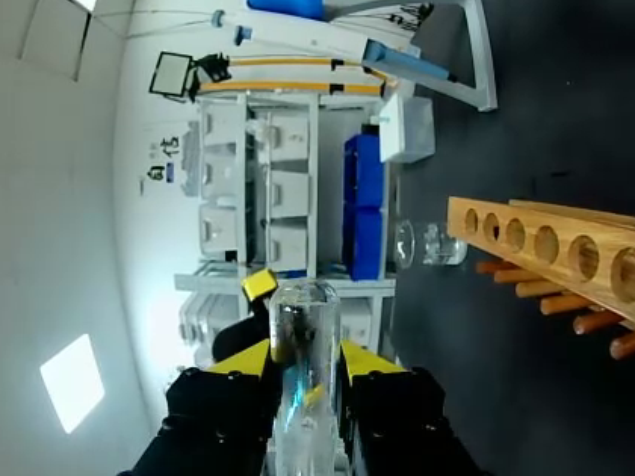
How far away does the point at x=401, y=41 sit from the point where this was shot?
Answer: Around 83.5 in.
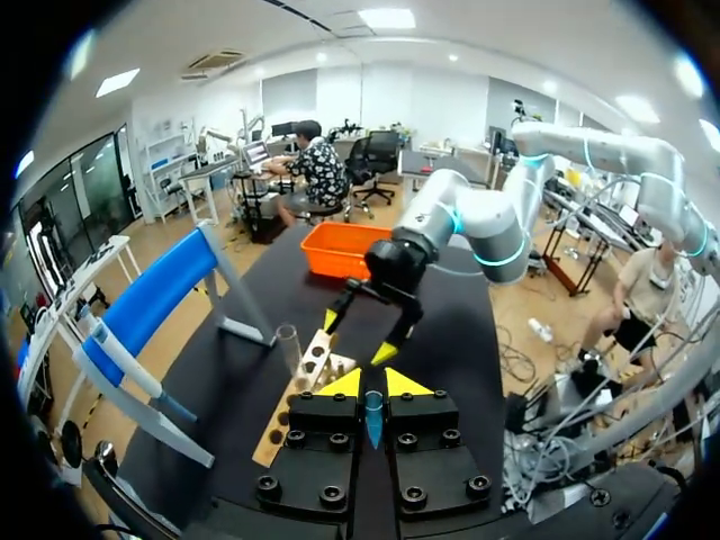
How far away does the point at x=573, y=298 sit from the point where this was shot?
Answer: Around 67.9 in.
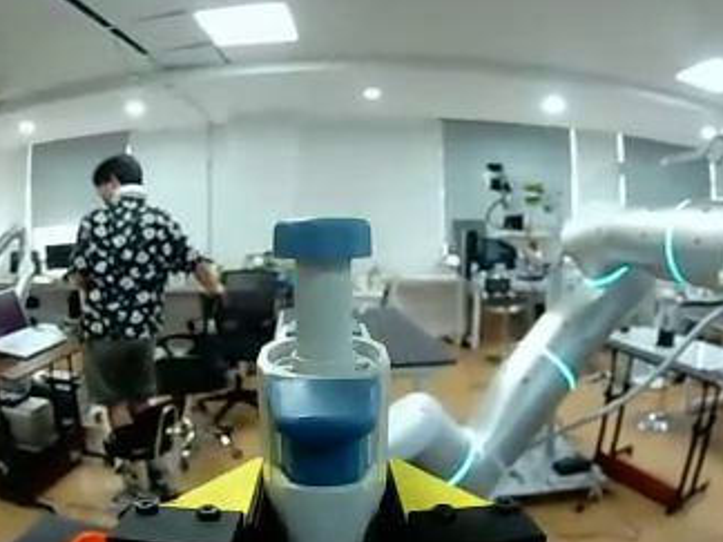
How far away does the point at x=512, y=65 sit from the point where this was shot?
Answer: Around 138.3 in.
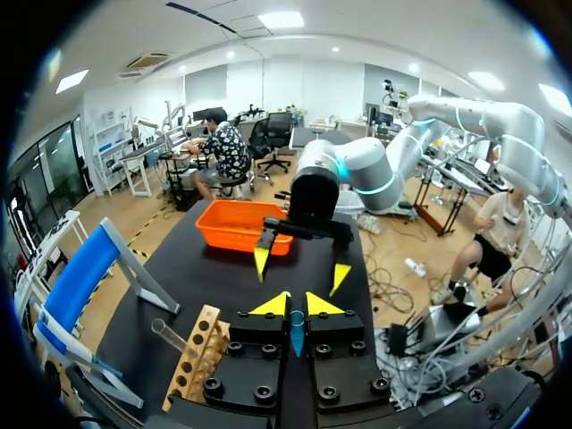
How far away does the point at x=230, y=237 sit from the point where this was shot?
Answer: Around 20.4 in.
